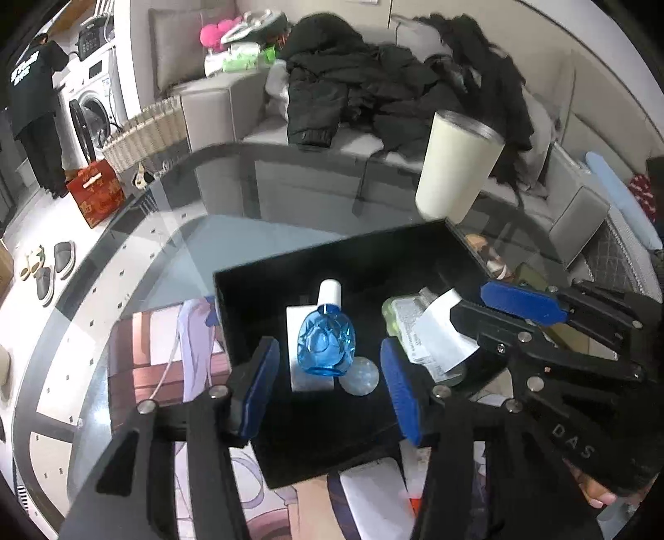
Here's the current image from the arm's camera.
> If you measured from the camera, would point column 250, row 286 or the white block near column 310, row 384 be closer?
The white block near column 310, row 384
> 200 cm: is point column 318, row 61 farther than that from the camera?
No
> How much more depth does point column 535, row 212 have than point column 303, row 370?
Around 43.4 cm
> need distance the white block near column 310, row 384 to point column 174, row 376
Around 11.8 cm
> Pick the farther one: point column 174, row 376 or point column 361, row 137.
Point column 361, row 137
